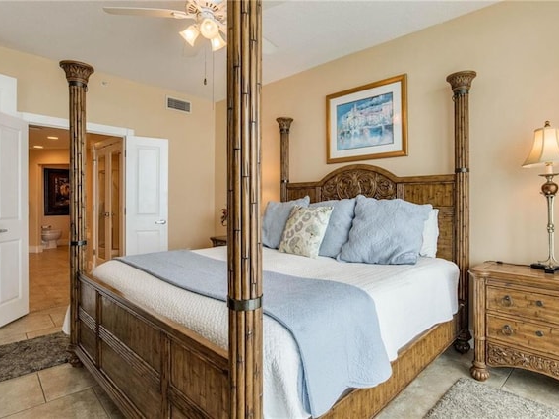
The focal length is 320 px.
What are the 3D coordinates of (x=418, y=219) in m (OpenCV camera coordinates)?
(1.03, 0.08, 2.32)

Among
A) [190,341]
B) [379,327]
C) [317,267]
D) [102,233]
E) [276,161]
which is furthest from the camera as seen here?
[102,233]

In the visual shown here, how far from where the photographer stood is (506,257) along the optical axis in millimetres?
2439

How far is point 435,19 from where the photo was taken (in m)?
2.71

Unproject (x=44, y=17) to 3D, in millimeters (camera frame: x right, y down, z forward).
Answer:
(-2070, -1699, 2854)

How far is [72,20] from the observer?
2880 mm

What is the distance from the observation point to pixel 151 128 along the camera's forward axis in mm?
4589

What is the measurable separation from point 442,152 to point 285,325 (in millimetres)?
2346

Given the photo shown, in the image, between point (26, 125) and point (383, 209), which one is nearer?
point (383, 209)

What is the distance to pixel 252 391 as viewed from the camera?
960 mm

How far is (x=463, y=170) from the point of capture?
2.46 meters

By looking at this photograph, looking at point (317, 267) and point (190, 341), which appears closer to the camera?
point (190, 341)

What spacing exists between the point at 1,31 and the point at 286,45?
275 centimetres

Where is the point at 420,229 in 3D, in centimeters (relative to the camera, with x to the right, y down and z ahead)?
(103, 15, 230)

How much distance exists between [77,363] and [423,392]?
238cm

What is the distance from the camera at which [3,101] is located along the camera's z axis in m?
3.32

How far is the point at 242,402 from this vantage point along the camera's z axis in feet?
3.11

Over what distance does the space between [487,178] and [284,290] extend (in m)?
2.04

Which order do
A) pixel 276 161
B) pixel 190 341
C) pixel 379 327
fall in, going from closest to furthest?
pixel 190 341
pixel 379 327
pixel 276 161

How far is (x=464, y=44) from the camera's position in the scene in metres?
2.64

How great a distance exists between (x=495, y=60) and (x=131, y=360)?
3.24m

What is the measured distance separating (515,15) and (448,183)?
1345mm

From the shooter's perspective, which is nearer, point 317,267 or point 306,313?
point 306,313
